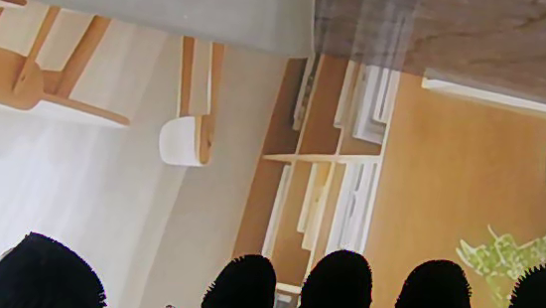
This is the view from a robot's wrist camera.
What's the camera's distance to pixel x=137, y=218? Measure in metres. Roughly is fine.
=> 0.50
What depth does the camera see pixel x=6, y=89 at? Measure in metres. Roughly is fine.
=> 0.55
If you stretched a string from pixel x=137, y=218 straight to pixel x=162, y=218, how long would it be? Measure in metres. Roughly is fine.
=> 0.02
